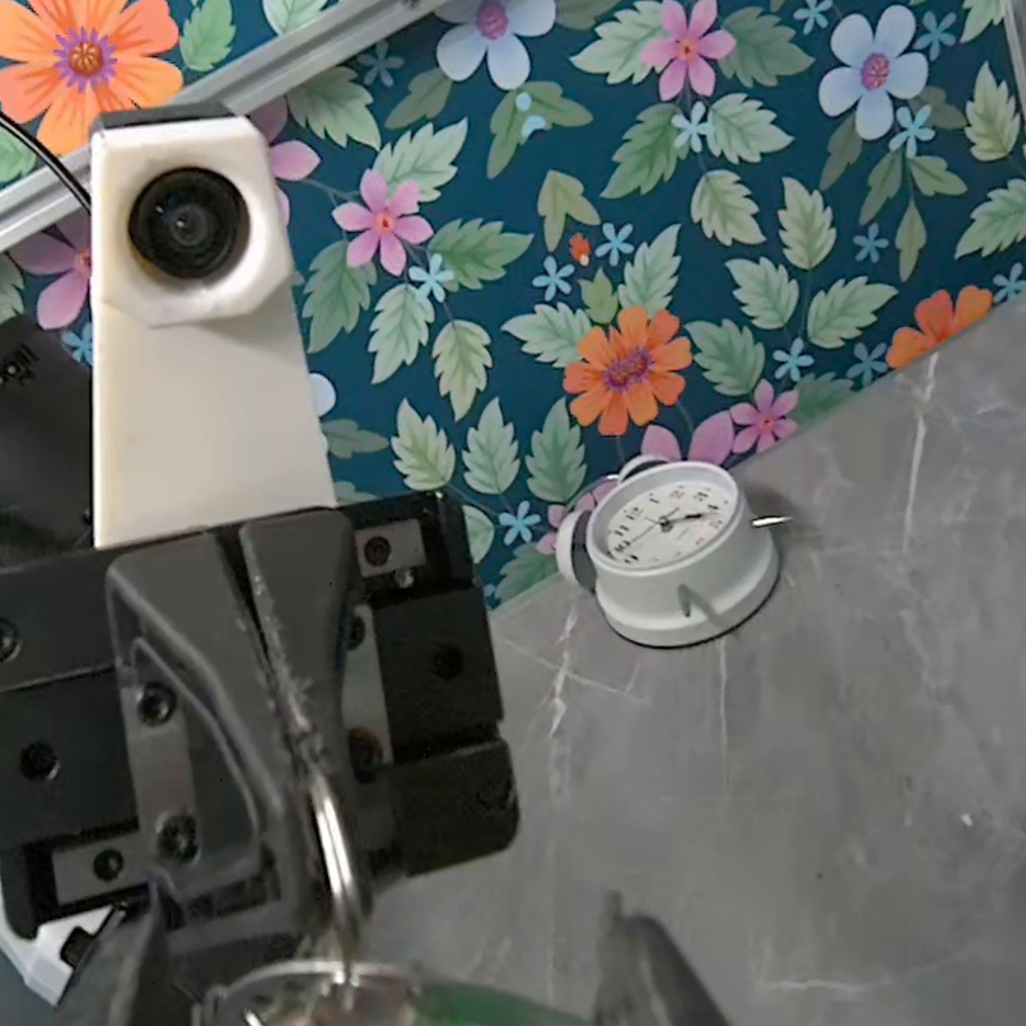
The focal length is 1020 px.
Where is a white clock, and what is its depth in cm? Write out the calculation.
Location: (668, 553)
Opposite edges: (618, 486), (730, 629)
Apparent size = √((730 - 618)² + (629 - 486)²) = 182 px
Real size ≈ 11.6 cm
Depth = focal length · real size / apparent size = 1020 · 11.6 / 182 = 65.0 cm
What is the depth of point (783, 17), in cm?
73.6
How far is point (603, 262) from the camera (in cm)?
76.2
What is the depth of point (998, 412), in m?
0.67
